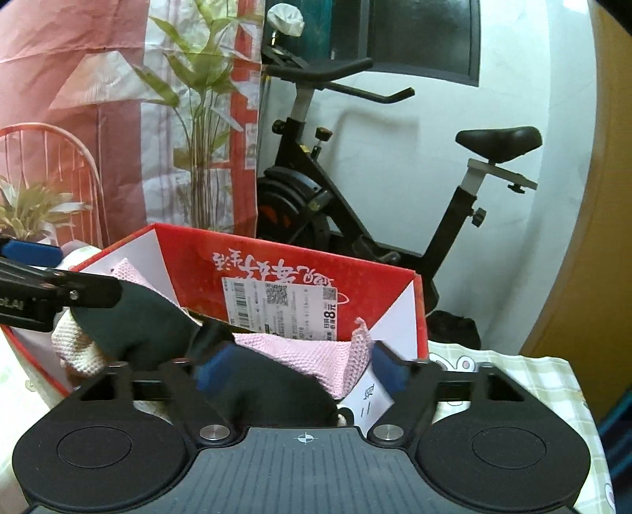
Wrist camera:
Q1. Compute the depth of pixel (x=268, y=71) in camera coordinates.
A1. 65.0 centimetres.

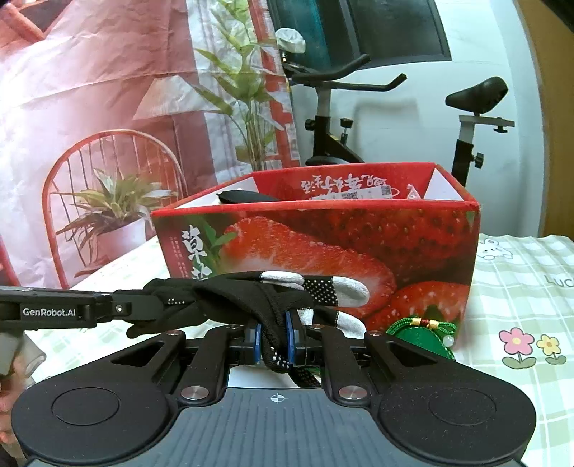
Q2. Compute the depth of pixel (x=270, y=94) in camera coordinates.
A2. 87.4 centimetres.

